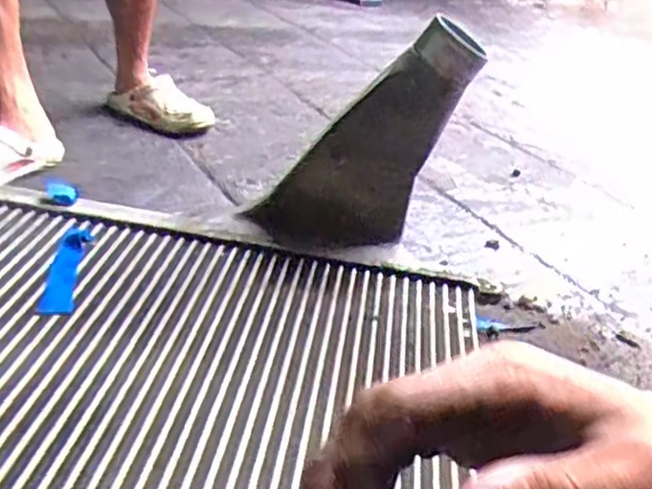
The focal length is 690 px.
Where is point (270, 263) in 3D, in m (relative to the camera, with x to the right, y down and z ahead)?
(-0.073, 0.025, 0.928)

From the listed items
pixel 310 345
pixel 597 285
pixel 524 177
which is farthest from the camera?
pixel 524 177

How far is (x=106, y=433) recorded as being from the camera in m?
0.65

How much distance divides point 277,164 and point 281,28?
1241 mm

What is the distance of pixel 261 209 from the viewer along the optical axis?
98.5cm

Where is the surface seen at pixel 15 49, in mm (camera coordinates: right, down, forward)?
(-520, -329, 1212)

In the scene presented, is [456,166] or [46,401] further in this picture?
[456,166]

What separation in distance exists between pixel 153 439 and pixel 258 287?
278 mm

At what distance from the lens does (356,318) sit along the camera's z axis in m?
0.86

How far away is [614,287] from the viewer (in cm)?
117.3

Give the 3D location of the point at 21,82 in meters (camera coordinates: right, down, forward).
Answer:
(-0.515, -0.275, 1.221)

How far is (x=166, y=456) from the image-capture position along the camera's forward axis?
2.093 ft

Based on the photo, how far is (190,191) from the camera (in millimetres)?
1317

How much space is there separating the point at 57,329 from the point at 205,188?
60.3 centimetres

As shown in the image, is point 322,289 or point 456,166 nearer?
point 322,289

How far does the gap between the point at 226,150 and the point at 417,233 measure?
515 millimetres

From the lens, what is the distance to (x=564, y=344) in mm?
1009

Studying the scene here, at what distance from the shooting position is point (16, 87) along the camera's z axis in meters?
1.22

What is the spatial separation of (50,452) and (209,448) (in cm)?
13.6

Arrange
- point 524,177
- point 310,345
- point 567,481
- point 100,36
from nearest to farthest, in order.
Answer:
point 567,481
point 310,345
point 524,177
point 100,36

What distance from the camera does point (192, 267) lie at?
901 millimetres

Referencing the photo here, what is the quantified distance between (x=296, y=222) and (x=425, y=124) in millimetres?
227

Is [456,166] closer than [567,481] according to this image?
No
